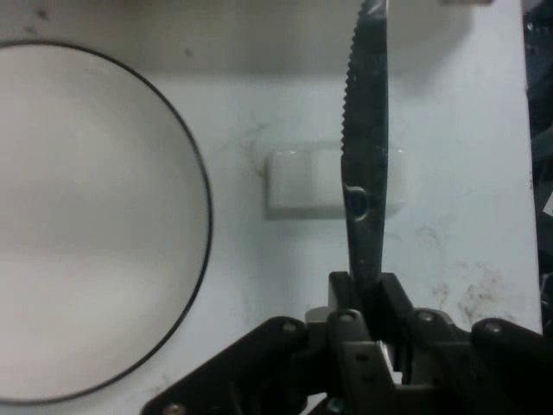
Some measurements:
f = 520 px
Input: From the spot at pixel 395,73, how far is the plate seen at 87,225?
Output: About 0.182m, straight-line.
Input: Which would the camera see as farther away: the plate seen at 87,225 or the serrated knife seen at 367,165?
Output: The plate is the farther one.
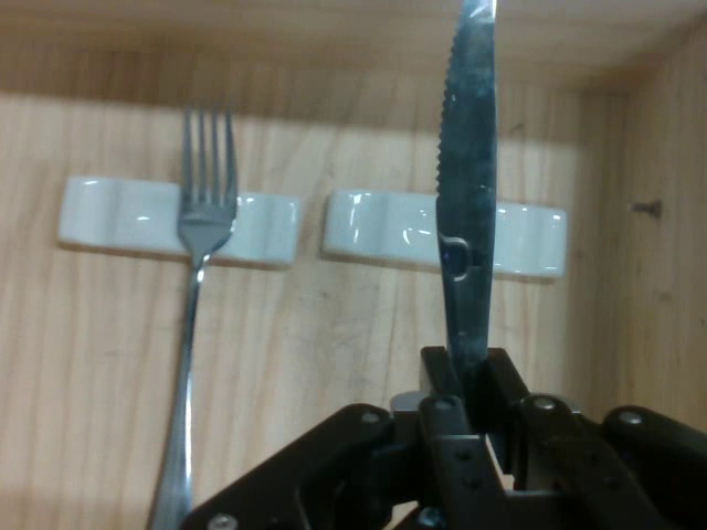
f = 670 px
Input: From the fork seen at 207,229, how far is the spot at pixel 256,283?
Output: About 0.035m, straight-line.
